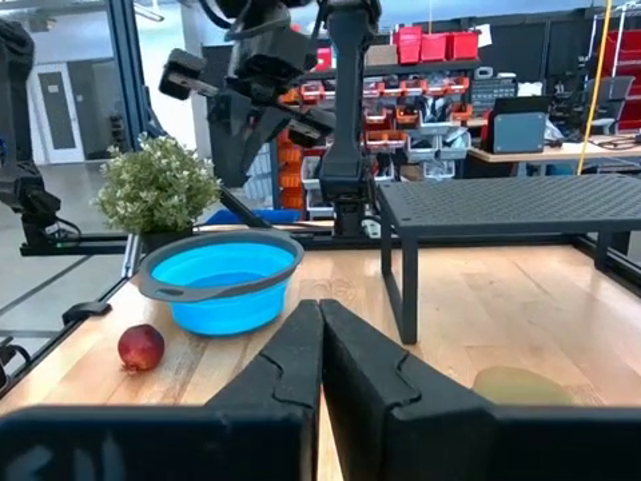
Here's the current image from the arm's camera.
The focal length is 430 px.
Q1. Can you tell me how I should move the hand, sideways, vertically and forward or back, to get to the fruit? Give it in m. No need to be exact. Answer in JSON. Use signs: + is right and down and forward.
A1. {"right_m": -0.15, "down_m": 0.20, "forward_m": 0.28}

